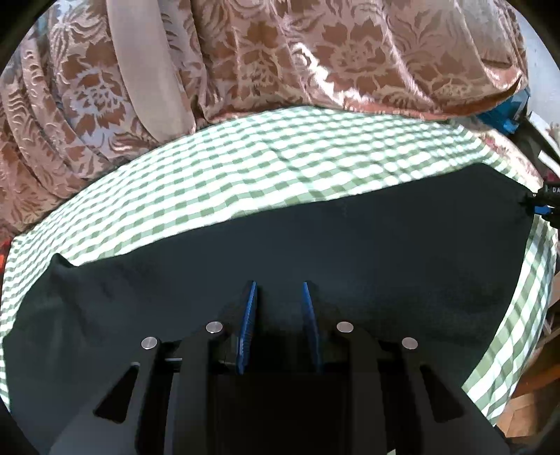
Is the spot at pixel [183, 258] in front of the green-and-white checked cloth at [245, 168], as seen from the camera? Reply YES or NO.
YES.

Camera-to-spot at pixel [204, 102] range?
Approx. 35 centimetres.

Give me the difference in range between the pink-brown floral cover at [315, 53] and the spot at pixel [437, 266], the first being farther.
Approx. 18 centimetres.

So how far away from us is the spot at pixel [191, 76] in this picture?
Approx. 29 centimetres.

What is the distance between the camera and the spot at pixel [338, 328]?
Approx. 7 centimetres.

Distance of the spot at pixel [224, 68] from the lens?
Approx. 31 centimetres.

What distance separates the green-and-white checked cloth at [245, 168] from the pink-brown floral cover at [315, 53]?
Approx. 29 centimetres.

How distant is the spot at pixel [437, 266] from the spot at pixel [204, 102]?
Approx. 45 centimetres.

